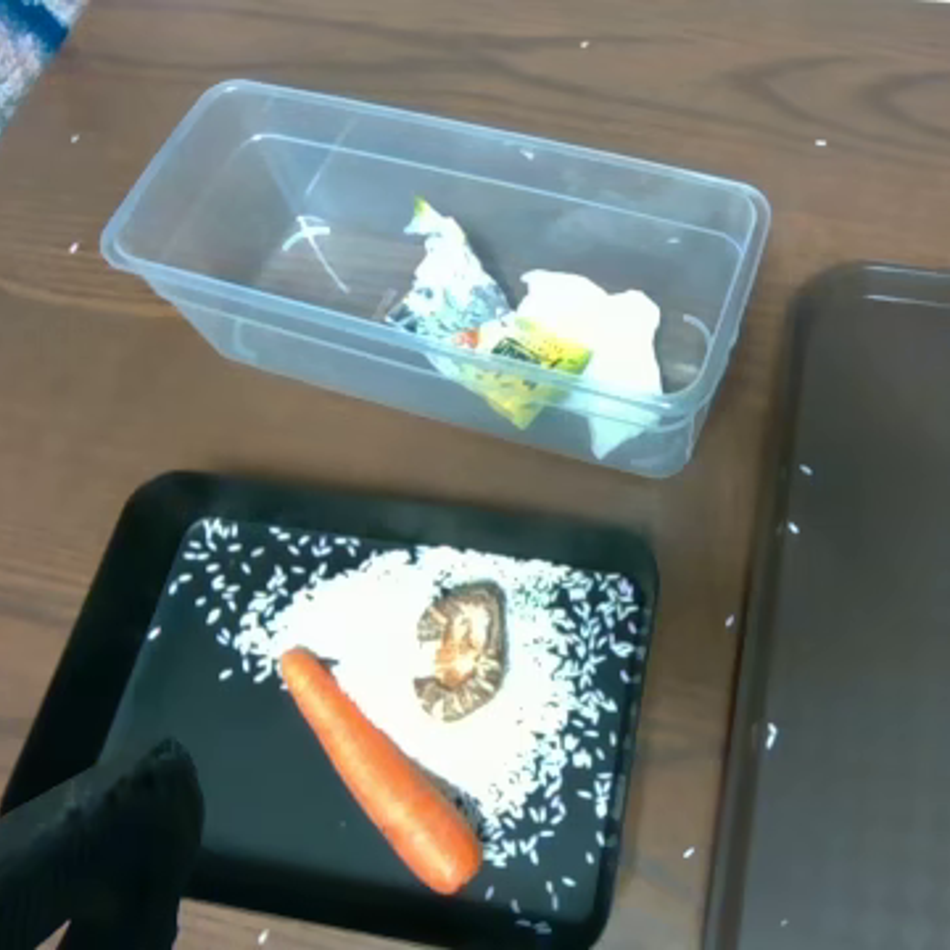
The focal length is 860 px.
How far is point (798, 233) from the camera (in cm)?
52.0
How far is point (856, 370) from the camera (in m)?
0.47
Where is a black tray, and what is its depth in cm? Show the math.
Location: (296, 858)
Edge pixels: (59, 668), (631, 751)
Span in the image = sqrt((631 - 59)^2 + (751 - 668)^2) = 578 px
Physical span: about 27.1 cm
Depth = focal length * physical span / span in the image = 860 * 27.1 / 578 = 40.3 cm
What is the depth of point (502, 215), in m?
0.48
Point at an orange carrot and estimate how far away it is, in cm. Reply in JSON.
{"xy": [426, 829], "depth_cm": 36.3}
